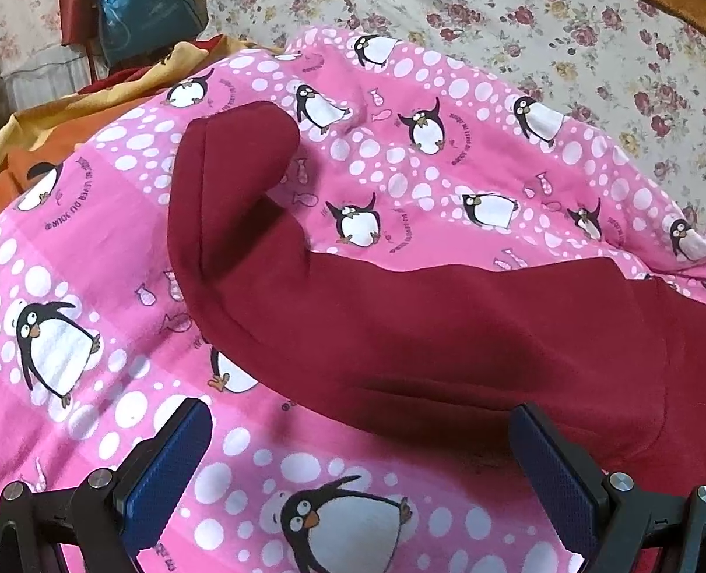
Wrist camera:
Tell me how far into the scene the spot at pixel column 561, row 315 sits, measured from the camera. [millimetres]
179
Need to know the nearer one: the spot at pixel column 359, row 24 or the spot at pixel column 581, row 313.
spot at pixel column 581, row 313
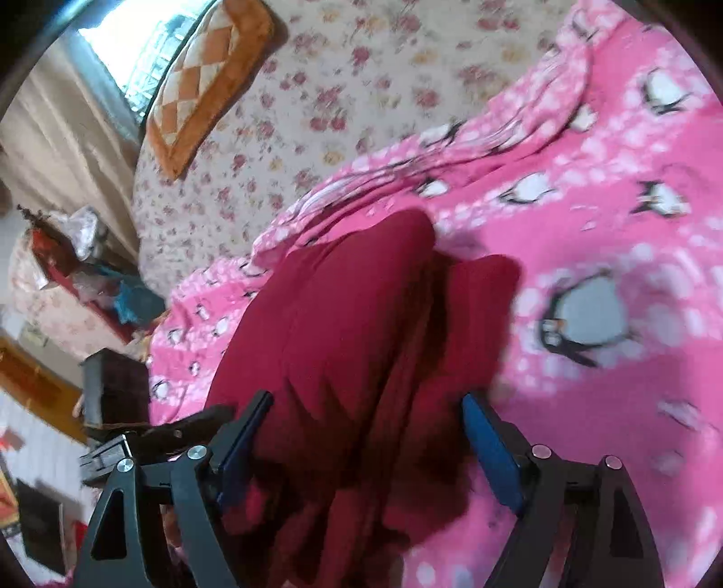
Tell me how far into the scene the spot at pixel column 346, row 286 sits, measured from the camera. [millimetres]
143
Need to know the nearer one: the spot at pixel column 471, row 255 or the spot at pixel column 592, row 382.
spot at pixel column 592, row 382
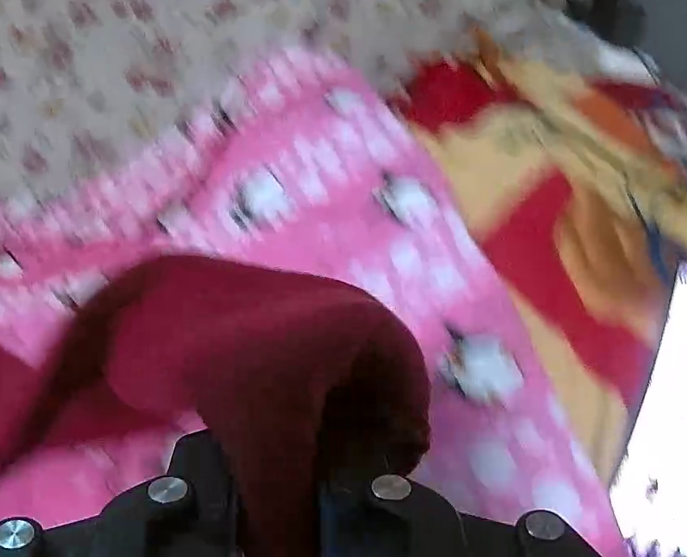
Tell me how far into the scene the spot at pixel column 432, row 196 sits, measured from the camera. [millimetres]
330
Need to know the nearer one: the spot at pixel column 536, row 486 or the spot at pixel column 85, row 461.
spot at pixel column 536, row 486
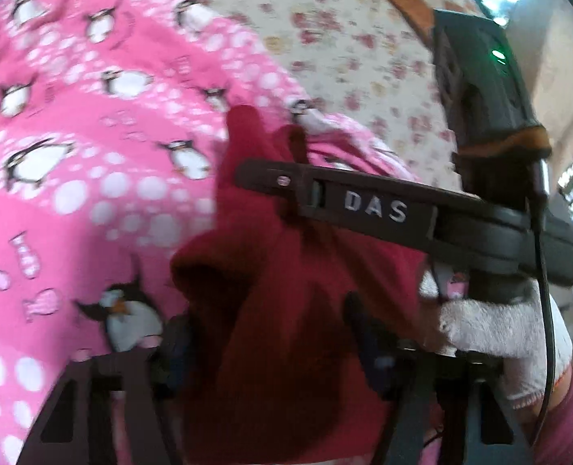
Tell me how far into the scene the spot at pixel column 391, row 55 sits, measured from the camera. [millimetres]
303
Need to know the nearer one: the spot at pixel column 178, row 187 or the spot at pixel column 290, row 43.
spot at pixel column 178, row 187
